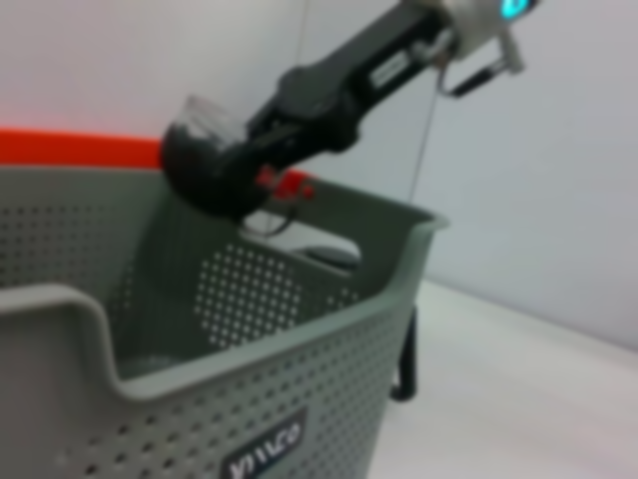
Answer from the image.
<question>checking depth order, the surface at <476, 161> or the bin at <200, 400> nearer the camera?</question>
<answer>The bin at <200, 400></answer>
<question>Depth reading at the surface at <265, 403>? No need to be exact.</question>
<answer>~0.25 m</answer>
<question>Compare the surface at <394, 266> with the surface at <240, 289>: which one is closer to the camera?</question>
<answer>The surface at <394, 266></answer>
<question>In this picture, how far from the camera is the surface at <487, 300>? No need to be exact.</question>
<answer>~0.94 m</answer>
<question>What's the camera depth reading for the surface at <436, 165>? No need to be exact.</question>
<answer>~0.95 m</answer>
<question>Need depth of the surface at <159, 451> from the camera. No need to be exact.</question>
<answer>~0.21 m</answer>
